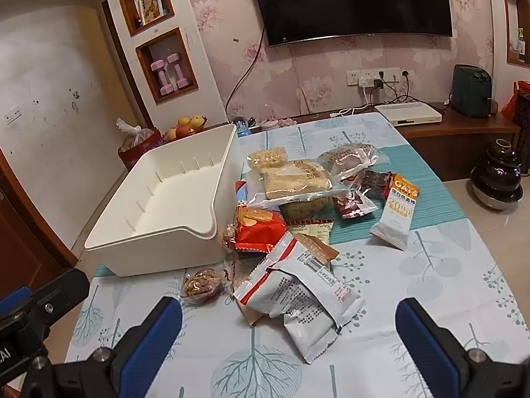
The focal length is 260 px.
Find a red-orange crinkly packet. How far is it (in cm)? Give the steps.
Position in the image: (260, 231)
Edge pixels: (235, 226), (285, 232)
Size in pixels = sqrt((285 - 235)^2 + (232 - 226)^2) = 50 px
Physical size ≈ 5.8 cm
Distance from the camera = focal length * physical size / size in pixels = 260 * 5.8 / 50 = 30.2 cm
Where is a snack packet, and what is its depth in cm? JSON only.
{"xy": [396, 212], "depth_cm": 32.4}
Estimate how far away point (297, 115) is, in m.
1.466
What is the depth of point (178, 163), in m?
0.568
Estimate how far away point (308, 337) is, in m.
0.238
